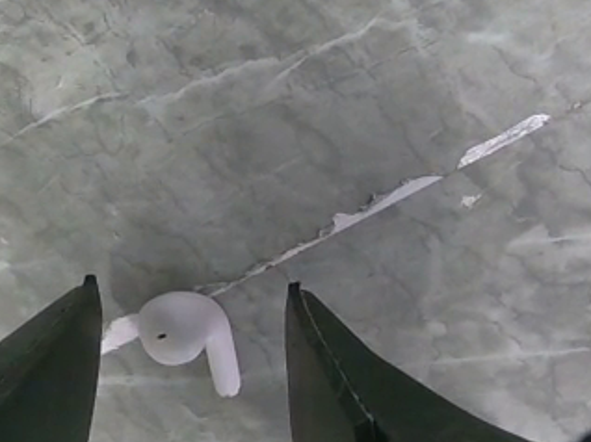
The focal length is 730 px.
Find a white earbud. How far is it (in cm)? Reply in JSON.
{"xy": [183, 324], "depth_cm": 15.2}
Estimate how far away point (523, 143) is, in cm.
13.8
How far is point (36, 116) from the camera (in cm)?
14.4
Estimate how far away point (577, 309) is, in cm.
15.4
